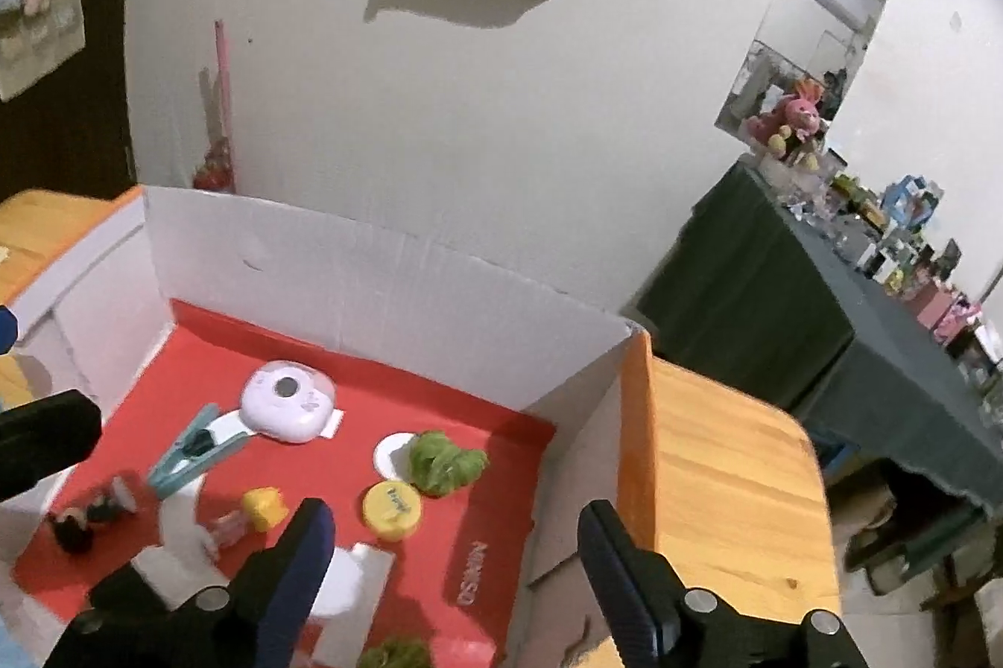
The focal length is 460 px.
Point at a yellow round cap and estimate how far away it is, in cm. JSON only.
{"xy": [392, 511], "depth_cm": 22.0}
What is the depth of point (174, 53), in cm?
92.6
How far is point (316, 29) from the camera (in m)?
0.873
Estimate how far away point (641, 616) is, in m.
0.070
